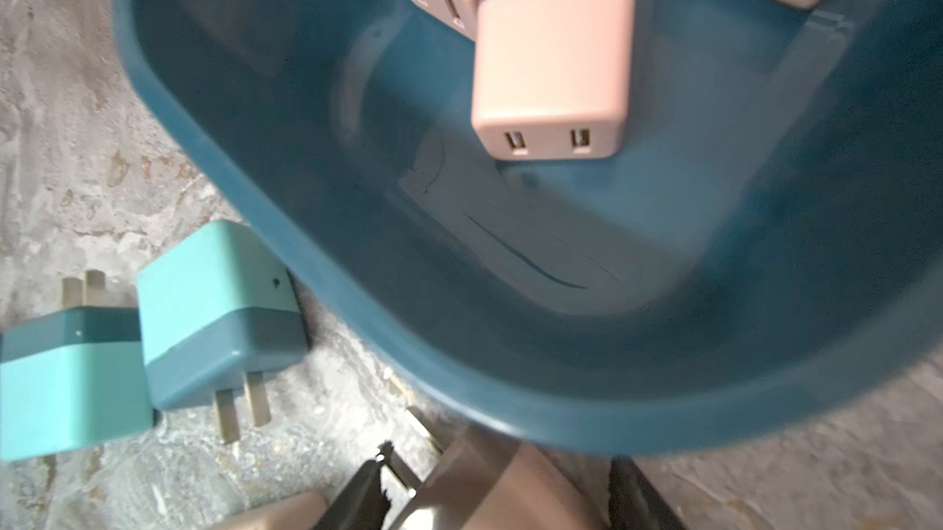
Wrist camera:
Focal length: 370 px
Between the teal plastic plug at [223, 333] and the image centre, which has the larger pixel x-coordinate, the centre or the object?
A. the object
B. the centre
B
To spot the teal plastic plug near the end of an edge-to-edge sweep of the photo, should the sweep begin at the right or left edge?
A. right
B. left
A
